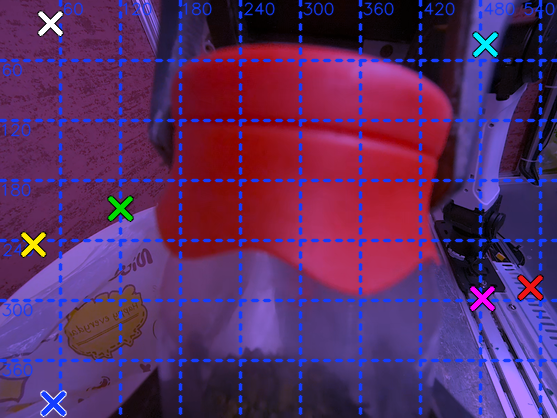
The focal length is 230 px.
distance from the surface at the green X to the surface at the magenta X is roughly 0.804 m
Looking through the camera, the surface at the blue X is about 0.193 m away.
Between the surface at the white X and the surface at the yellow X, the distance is 0.399 m.
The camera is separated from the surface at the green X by 0.594 m.
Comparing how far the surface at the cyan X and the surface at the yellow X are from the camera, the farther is the surface at the yellow X.
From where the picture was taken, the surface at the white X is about 0.471 m away.
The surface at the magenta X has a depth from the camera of 0.428 m.
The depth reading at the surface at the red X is 0.424 m.
